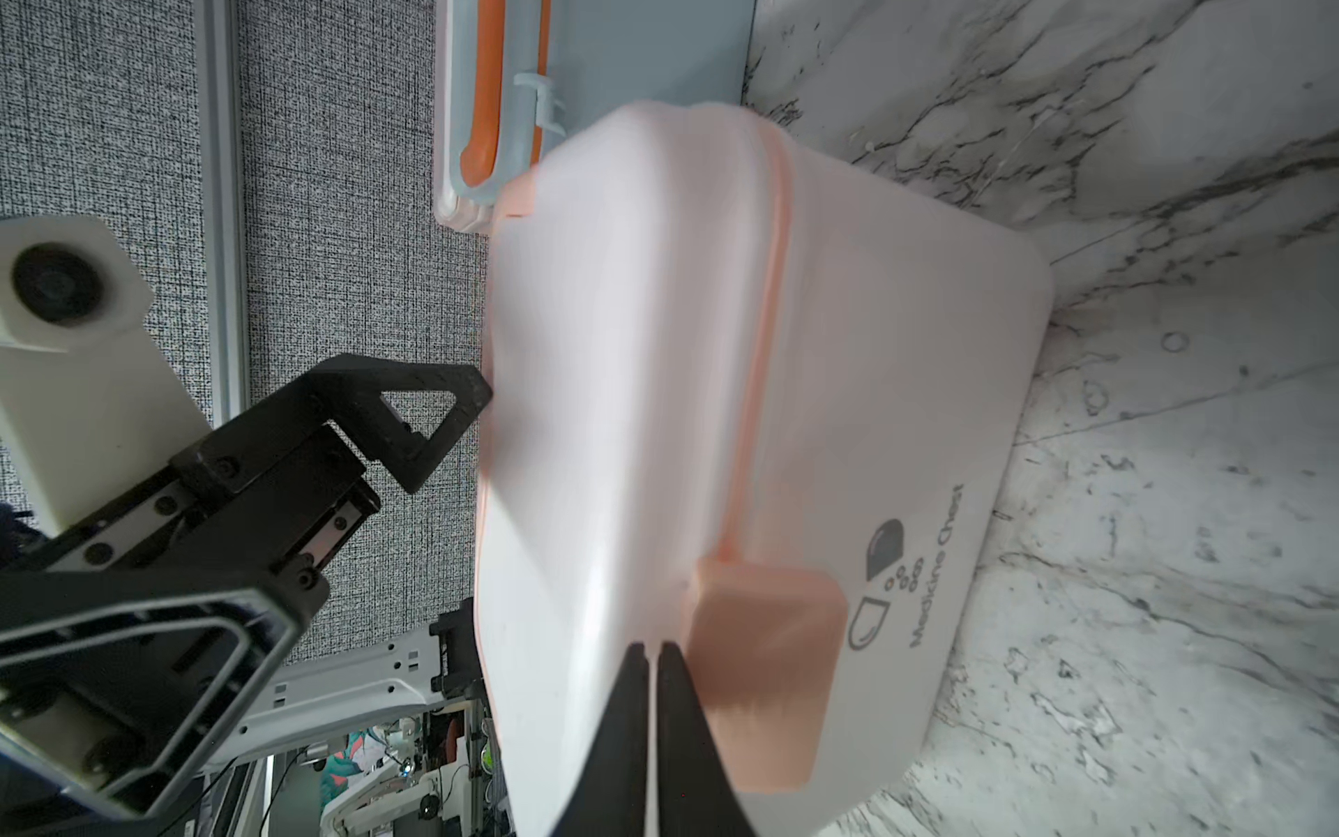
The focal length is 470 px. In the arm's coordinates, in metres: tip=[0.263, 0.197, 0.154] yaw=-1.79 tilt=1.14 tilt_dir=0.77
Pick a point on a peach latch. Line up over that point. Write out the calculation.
Peach latch: at (768, 667)
Spot straight below the gripper: (881, 612)
Error right in the image ≈ 0.009 m (as if seen from straight overhead; perspective puts the point's pixel left of the landing spot)
Error up in the image ≈ 0.000 m
Image right, in the arm's axes = (cos(yaw), sin(yaw)) = (cos(-1.79), sin(-1.79)) = (-0.217, -0.976)
Image up, in the arm's axes = (-sin(yaw), cos(yaw)) = (0.976, -0.217)
Move = error right * image right + error up * image up = 0.009 * (-0.217, -0.976) + 0.000 * (0.976, -0.217) = (-0.002, -0.009) m
Goal = tip + move = (0.263, 0.197) + (-0.002, -0.009) = (0.261, 0.188) m
Length of the move = sqrt((-0.002)^2 + (-0.009)^2) = 0.009 m
Lined up already (within 0.02 m)? 0.009 < 0.02, so yes
